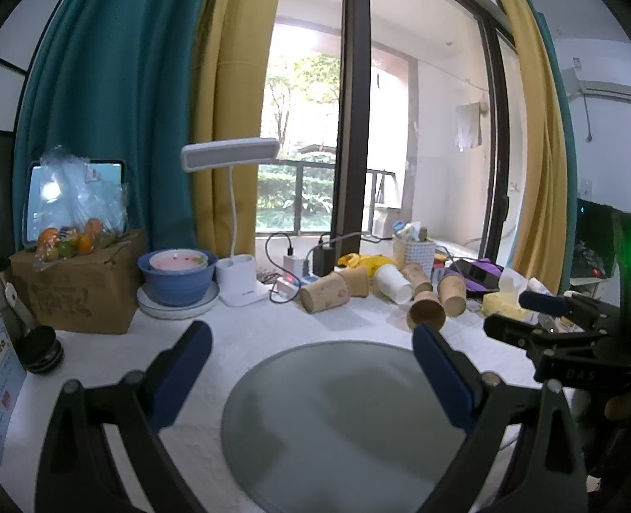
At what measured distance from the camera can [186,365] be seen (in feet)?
0.271

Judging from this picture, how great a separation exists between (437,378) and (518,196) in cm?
147.2

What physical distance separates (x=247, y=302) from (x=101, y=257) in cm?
29.5

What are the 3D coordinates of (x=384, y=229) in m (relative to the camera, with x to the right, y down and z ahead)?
(0.638, -0.251, 2.316)

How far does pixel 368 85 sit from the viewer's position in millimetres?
604

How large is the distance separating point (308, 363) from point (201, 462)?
0.208 m

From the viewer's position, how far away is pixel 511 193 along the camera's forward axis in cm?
104.6

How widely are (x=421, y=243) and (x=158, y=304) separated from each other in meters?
0.620

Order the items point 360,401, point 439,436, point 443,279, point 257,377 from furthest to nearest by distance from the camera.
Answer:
point 443,279 → point 257,377 → point 360,401 → point 439,436

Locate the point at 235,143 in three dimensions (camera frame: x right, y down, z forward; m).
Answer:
(-0.115, -0.163, 0.335)

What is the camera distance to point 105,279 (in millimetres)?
286

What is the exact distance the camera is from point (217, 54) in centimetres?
35.5

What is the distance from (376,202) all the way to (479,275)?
1.837 m

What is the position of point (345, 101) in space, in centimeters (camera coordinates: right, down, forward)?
(8.7, -44.1, 63.2)

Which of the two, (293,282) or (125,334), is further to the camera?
(293,282)

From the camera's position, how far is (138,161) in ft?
1.420

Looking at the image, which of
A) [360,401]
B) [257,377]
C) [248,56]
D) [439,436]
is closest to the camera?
[439,436]

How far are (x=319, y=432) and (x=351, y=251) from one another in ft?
1.838

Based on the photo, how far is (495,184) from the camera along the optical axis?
955 mm

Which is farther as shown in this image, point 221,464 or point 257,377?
point 257,377

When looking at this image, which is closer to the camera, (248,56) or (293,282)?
(248,56)

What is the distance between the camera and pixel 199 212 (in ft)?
1.616

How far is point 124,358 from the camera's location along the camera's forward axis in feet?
0.911
